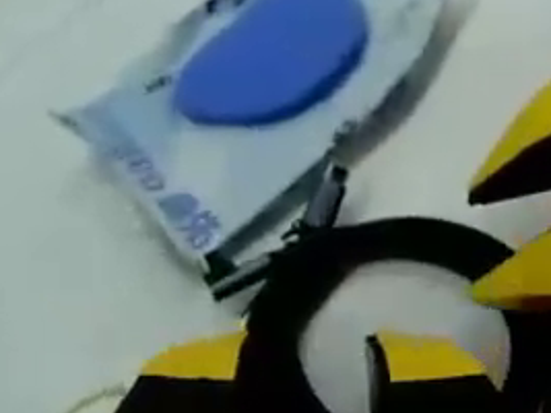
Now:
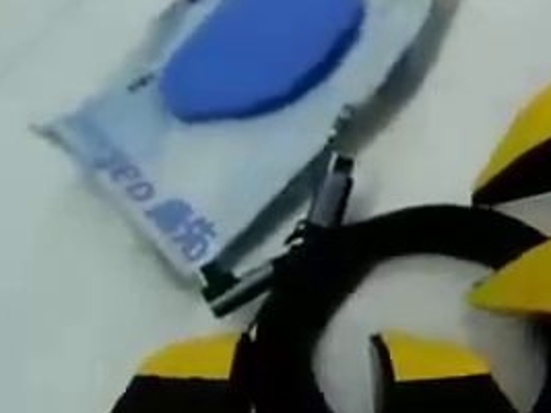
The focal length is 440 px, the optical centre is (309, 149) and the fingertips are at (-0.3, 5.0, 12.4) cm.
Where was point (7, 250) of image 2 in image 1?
[15, 227]
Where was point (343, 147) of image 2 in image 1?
[340, 158]
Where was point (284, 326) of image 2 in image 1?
[277, 316]
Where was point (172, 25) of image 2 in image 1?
[190, 32]
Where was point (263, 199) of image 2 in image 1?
[264, 198]
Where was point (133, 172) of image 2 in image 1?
[146, 165]
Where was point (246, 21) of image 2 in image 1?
[260, 36]
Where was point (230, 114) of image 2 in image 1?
[238, 121]
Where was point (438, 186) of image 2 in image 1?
[423, 200]
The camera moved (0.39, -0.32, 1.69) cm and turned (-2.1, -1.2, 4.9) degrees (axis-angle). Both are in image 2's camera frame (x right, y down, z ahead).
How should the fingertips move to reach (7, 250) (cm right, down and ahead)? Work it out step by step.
Match in image 1: (15, 227)
Lens distortion: too large to triangulate
Depth ≈ 16.6 cm
Right of the camera ≈ -14.1 cm
Down from the camera ≈ 4.7 cm
Offset = (right, down, depth) - fingertips = (-14.1, 4.7, 16.6) - (-0.3, 5.0, 12.4) = (-13.8, -0.3, 4.2) cm
Between the fingers? no
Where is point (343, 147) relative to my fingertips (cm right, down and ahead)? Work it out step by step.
Match in image 1: (340, 158)
Lens distortion: small
Without the rotation = (340, 158) rotated by (2.1, 1.2, -4.9) degrees = (349, 139)
Shift in y = 139 - 147 = -8 px, too small to triangulate
Depth ≈ 16.4 cm
Right of the camera = (x - centre x) · depth / focal length = (343 - 309) · 16.4 / 440 = 1.3 cm
Down from the camera = (y - centre y) · depth / focal length = (147 - 149) · 16.4 / 440 = -0.1 cm
Offset = (right, down, depth) - fingertips = (1.3, -0.1, 16.4) - (-0.3, 5.0, 12.4) = (1.6, -5.1, 4.0) cm
Between the fingers? no
